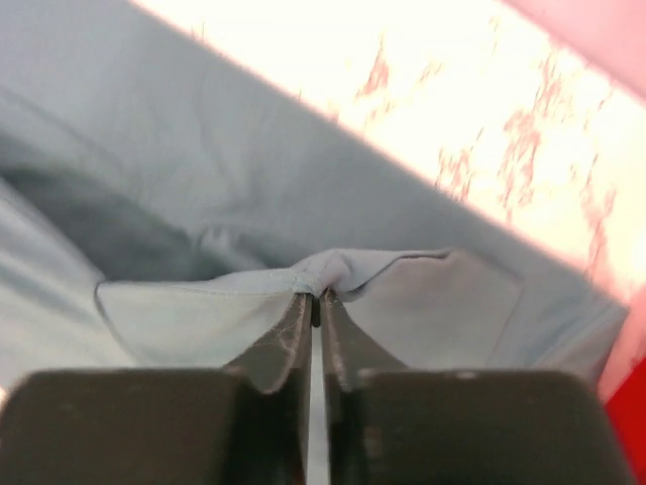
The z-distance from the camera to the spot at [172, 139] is 9.9 inches.
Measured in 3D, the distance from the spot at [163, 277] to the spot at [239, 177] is 3.2 inches.
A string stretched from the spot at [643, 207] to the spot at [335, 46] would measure 8.6 inches.
